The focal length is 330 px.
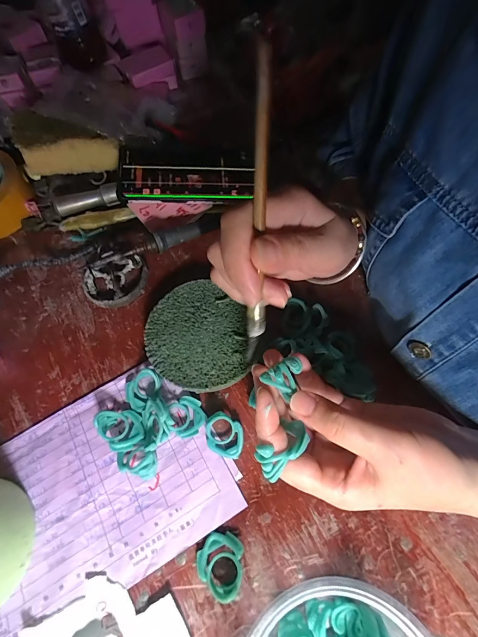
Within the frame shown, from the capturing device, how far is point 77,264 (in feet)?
1.22

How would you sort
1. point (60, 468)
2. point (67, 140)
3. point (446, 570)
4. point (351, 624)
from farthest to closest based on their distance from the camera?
point (67, 140) > point (60, 468) > point (446, 570) > point (351, 624)

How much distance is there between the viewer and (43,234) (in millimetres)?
394

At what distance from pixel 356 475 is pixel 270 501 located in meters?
0.09

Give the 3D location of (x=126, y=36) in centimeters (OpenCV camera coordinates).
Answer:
(-18.2, -45.7, 53.1)

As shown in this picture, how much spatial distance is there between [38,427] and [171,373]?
129mm

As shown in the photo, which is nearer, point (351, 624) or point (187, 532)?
point (351, 624)

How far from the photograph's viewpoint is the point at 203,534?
9.70 inches

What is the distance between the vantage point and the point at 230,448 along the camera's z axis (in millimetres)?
269

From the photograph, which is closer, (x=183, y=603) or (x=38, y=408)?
(x=183, y=603)

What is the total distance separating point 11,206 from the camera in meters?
0.38

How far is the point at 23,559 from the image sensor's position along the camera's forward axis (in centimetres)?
24.0

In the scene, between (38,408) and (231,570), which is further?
(38,408)

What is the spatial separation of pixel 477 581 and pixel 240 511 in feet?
0.56

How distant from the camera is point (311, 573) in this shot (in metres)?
0.23

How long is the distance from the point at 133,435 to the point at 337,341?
0.648 ft

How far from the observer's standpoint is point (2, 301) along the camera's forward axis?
1.155ft

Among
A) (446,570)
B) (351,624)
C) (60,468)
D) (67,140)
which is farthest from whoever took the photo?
(67,140)

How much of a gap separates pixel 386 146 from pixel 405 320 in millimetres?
136

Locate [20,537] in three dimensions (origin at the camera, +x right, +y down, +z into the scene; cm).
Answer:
(-15.8, 15.9, 23.8)

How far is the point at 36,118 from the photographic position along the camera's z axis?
0.36 metres

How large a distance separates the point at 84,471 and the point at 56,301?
17.9 centimetres

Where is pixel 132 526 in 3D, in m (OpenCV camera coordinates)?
(-0.082, 0.160, 0.252)
